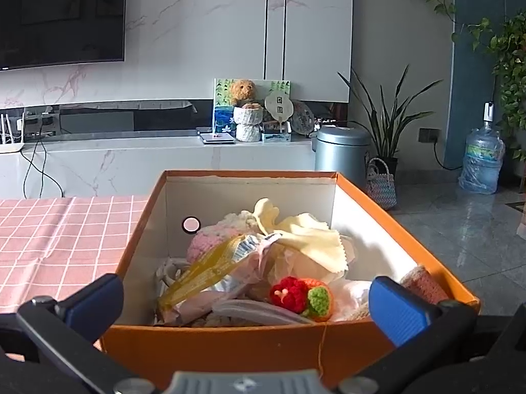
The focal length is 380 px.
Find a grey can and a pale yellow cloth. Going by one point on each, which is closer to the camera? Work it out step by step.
Grey can: at (343, 149), depth ≈ 156.8 cm
Pale yellow cloth: at (305, 234), depth ≈ 32.7 cm
Comparison: 32.7 < 156.8
Closer to the camera: pale yellow cloth
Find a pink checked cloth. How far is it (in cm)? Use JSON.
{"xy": [5, 252], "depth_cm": 43.9}
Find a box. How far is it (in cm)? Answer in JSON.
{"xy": [336, 348], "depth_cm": 18.2}
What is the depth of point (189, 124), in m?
1.871
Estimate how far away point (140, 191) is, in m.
1.652
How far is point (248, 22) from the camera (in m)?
1.776
